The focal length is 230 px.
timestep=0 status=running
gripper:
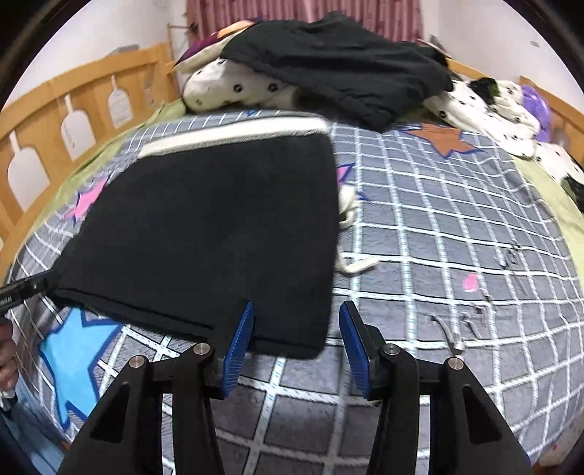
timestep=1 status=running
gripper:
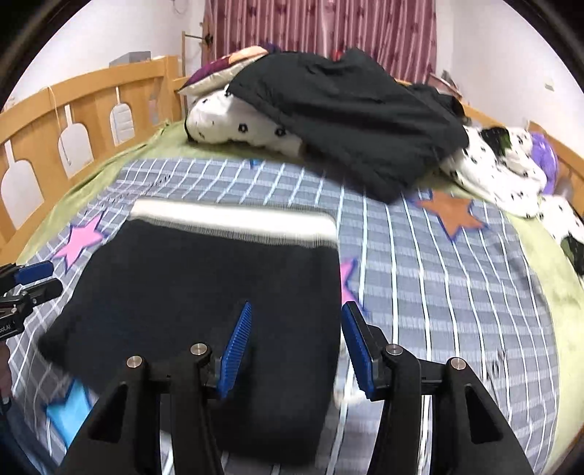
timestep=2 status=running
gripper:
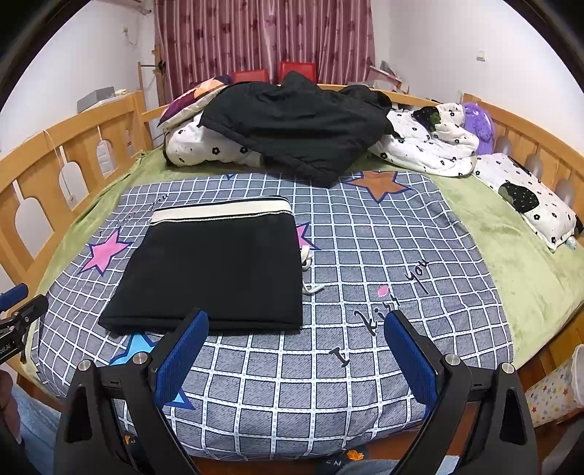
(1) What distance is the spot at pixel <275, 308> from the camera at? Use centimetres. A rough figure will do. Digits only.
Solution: 28
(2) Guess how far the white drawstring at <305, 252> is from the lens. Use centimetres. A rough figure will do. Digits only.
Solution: 37
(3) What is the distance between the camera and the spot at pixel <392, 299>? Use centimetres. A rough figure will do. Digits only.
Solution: 33
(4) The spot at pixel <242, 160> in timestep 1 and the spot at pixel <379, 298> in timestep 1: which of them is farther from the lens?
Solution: spot at pixel <242, 160> in timestep 1
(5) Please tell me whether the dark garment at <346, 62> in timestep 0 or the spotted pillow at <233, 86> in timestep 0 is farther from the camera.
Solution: spotted pillow
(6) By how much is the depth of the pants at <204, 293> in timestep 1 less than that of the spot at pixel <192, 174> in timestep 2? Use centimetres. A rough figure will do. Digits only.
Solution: 52
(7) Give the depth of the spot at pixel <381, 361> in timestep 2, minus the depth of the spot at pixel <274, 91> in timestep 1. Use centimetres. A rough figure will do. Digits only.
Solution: -14
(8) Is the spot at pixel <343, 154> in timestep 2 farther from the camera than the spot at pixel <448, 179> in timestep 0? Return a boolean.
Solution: true
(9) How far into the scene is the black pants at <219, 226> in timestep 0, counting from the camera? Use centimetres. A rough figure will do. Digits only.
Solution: 16
